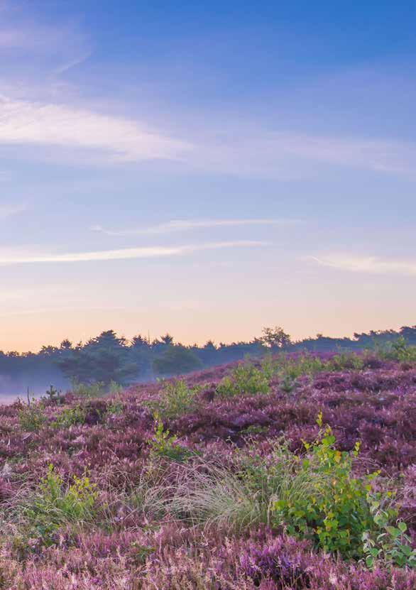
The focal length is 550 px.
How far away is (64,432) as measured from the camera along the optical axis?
10.9 metres

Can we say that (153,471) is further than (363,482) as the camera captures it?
Yes

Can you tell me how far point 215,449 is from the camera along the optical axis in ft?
28.6

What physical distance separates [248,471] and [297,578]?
8.34 ft

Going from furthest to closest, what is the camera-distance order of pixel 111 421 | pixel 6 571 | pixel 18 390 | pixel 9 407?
pixel 18 390
pixel 9 407
pixel 111 421
pixel 6 571

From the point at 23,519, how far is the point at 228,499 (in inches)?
98.7

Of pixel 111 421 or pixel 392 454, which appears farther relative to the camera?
pixel 111 421

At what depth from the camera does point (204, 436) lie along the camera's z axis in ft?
33.8

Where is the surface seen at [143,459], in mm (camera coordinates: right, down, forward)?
(-993, 2517, 8438)

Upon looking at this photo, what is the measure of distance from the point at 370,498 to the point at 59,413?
10096 millimetres

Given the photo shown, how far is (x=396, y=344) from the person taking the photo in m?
24.8

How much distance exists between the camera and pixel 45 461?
884 centimetres

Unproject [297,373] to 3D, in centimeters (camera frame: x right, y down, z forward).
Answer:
(320, 281, 1969)

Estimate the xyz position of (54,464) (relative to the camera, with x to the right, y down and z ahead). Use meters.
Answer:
(-2.41, 2.66, 8.66)

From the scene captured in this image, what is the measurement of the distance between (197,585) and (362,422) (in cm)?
717

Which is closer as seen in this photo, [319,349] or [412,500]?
[412,500]

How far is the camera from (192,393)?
1345cm

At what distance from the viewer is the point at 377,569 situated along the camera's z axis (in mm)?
3748

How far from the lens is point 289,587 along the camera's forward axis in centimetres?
382

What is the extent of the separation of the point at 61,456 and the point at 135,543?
4.75 m

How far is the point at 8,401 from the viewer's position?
16.9 m

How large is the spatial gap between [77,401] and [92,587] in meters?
11.4

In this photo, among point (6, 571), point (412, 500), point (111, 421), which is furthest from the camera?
point (111, 421)
